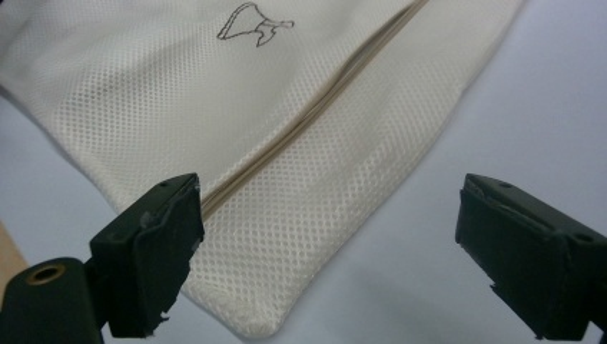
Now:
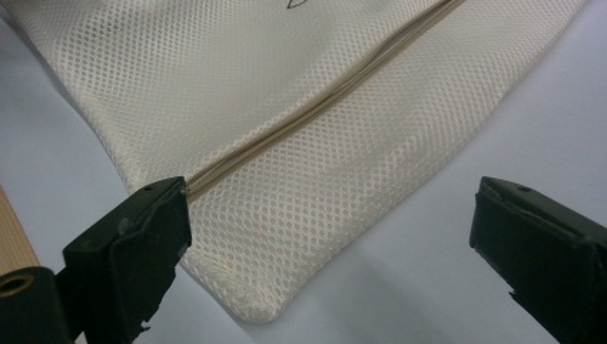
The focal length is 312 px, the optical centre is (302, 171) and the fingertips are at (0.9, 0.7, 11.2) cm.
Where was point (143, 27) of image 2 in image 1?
[130, 86]
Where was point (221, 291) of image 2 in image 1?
[224, 314]
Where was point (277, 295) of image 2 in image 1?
[274, 310]
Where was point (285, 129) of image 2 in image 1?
[266, 156]
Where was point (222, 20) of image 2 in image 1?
[200, 67]
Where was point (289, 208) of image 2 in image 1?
[277, 228]
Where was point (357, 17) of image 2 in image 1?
[319, 45]
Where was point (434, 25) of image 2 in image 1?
[390, 38]
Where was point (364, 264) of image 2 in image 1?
[352, 269]
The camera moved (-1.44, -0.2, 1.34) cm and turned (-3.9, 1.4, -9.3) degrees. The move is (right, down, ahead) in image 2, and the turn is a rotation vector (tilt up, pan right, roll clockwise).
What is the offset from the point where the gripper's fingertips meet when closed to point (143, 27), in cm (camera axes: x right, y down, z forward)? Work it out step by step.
Same point in image 1: (130, 86)
Lens distortion: small
Corrected for the turn = (130, 86) rotated by (3.9, -1.4, 9.3) degrees = (134, 33)
Parallax in x = 134 − 143 = -9 px, too small to triangulate
Estimated depth ≈ 22.3 cm
Right of the camera ≈ -11.5 cm
Down from the camera ≈ -10.4 cm
From the fingertips = (right, down, depth) − fingertips = (-11.5, -10.4, 22.3) − (0.9, 0.7, 11.2) = (-12.4, -11.1, 11.1) cm
Would the fingertips close on that exact spot? no
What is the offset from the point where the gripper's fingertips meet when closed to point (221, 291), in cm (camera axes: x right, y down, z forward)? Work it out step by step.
Same point in image 1: (224, 314)
Lens distortion: small
Corrected for the turn = (224, 314) rotated by (3.9, -1.4, 9.3) degrees = (198, 275)
Parallax in x = 198 − 221 = -23 px
Pixels from centre = 198 − 302 = -104 px
Depth = (focal length × move right − pixels from centre × move ahead) ÷ parallax = (312 × (-1.44) − (-104) × 1.34) ÷ (-23) = (-449.28 − (-139.36)) ÷ (-23) = -309.92 ÷ (-23) = 13.5 cm
Right of the camera = (x − centre x) × depth ÷ focal length = (221 − 302) × 13.5 ÷ 312 = -3.5 cm
Down from the camera = (y − centre y) × depth ÷ focal length = (291 − 171) × 13.5 ÷ 312 = 5.2 cm
From the fingertips = (right, down, depth) − fingertips = (-3.5, 5.2, 13.5) − (0.9, 0.7, 11.2) = (-4.4, 4.5, 2.3) cm
Would the fingertips close on that exact spot? no
